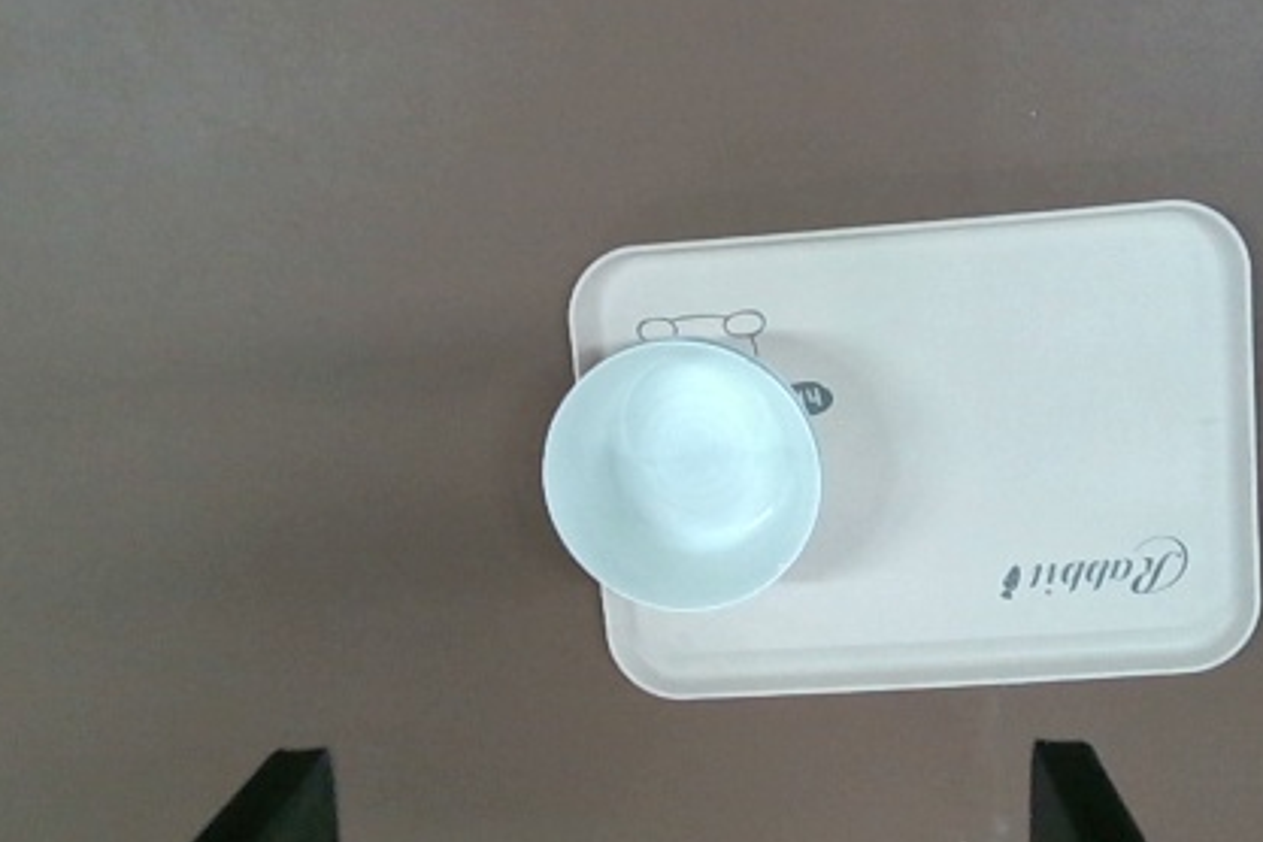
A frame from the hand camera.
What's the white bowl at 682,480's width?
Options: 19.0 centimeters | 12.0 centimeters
12.0 centimeters
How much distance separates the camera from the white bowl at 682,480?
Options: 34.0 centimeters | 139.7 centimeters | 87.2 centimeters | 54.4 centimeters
54.4 centimeters
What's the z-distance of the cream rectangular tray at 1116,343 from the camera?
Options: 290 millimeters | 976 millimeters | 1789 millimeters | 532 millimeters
532 millimeters
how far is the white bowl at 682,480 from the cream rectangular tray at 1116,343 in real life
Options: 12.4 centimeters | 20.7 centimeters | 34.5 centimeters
20.7 centimeters
